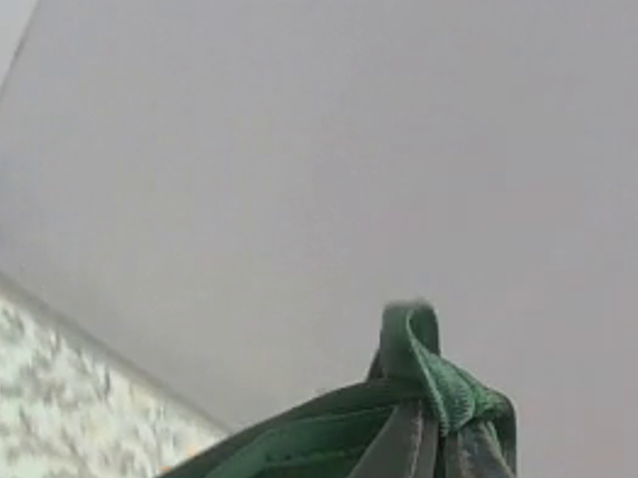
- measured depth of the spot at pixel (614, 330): 0.648 m
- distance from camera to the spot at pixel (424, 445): 0.123 m
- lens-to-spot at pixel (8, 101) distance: 0.714 m
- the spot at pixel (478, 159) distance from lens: 0.623 m
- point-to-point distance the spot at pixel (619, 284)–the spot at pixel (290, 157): 0.240 m
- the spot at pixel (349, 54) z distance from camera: 0.617 m
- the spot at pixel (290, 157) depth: 0.665 m
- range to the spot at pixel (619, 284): 0.631 m
